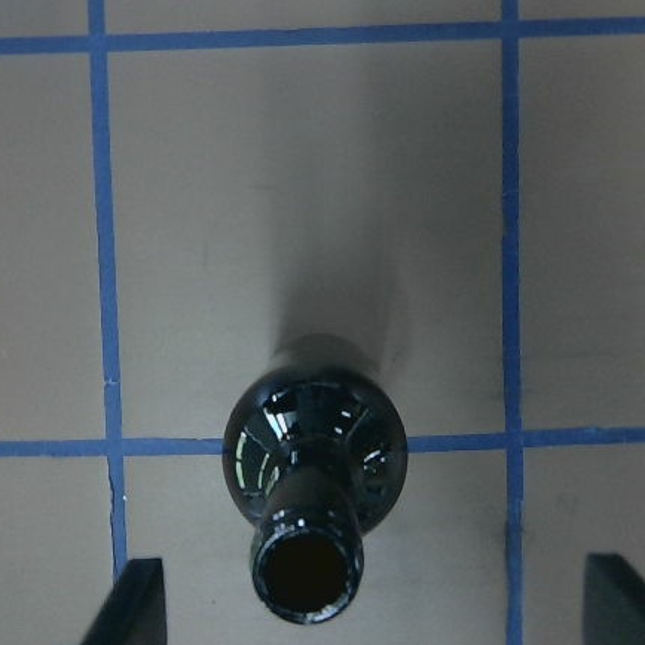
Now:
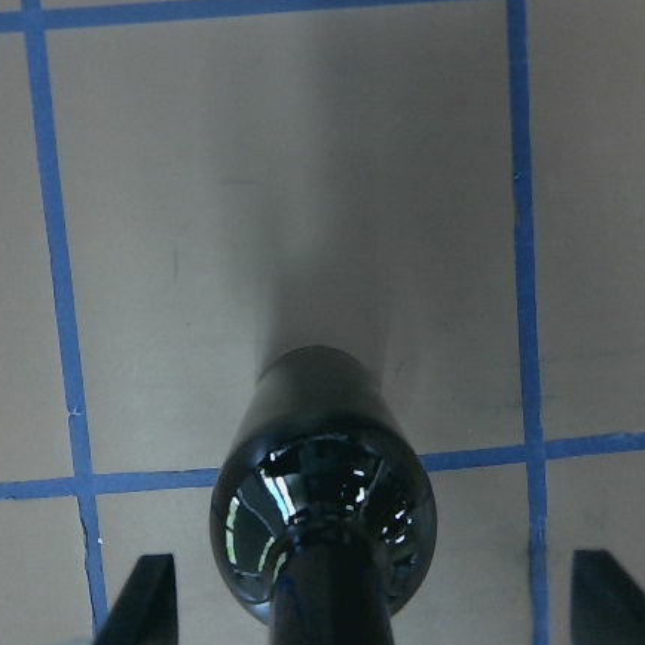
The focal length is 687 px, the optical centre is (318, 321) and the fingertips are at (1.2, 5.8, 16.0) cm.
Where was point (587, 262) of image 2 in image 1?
[566, 272]
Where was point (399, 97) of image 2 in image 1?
[404, 121]
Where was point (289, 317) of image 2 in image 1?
[301, 307]
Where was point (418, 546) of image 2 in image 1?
[388, 482]
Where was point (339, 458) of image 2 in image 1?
[331, 401]
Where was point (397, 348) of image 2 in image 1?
[395, 339]
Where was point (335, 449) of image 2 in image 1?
[328, 394]
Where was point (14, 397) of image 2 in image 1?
[58, 366]
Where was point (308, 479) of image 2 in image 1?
[303, 415]
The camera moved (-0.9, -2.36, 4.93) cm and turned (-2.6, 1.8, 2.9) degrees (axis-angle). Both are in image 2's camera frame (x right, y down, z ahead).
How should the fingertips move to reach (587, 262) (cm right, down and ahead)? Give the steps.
In image 1: (566, 272)
Lens distortion: small
Corrected for the turn = (566, 272) rotated by (2.6, -1.8, -2.9) degrees = (539, 229)
Parallax in x = 539 - 587 = -48 px
Pixels from centre = 539 - 318 = 221 px
Depth = (focal length × move right - pixels from centre × move ahead) / parallax = (687 × (-0.9) - 221 × 4.93) / (-48) = (-618.3 - 1089.53) / (-48) = -1707.83 / (-48) = 35.6 cm
Right of the camera = (x - centre x) × depth / focal length = (587 - 318) × 35.6 / 687 = 13.9 cm
Down from the camera = (y - centre y) × depth / focal length = (262 - 321) × 35.6 / 687 = -3.1 cm
Offset = (right, down, depth) - fingertips = (13.9, -3.1, 35.6) - (1.2, 5.8, 16.0) = (12.7, -8.9, 19.6) cm
Would closing now pinch that exact spot? no
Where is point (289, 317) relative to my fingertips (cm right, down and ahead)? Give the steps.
In image 1: (301, 307)
Lens distortion: small
Corrected for the turn = (301, 307) rotated by (2.6, -1.8, -2.9) degrees = (278, 277)
Parallax in y = 277 - 317 = -40 px
Pixels from centre = 277 - 321 = -44 px
Depth = (focal length × move down - pixels from centre × move ahead) / parallax = (687 × (-2.36) - (-44) × 4.93) / (-40) = (-1621.32 - (-216.92)) / (-40) = -1404.4 / (-40) = 35.1 cm
Right of the camera = (x - centre x) × depth / focal length = (289 - 318) × 35.1 / 687 = -1.5 cm
Down from the camera = (y - centre y) × depth / focal length = (317 - 321) × 35.1 / 687 = -0.2 cm
Offset = (right, down, depth) - fingertips = (-1.5, -0.2, 35.1) - (1.2, 5.8, 16.0) = (-2.7, -6.0, 19.1) cm
Would closing now pinch that exact spot? no
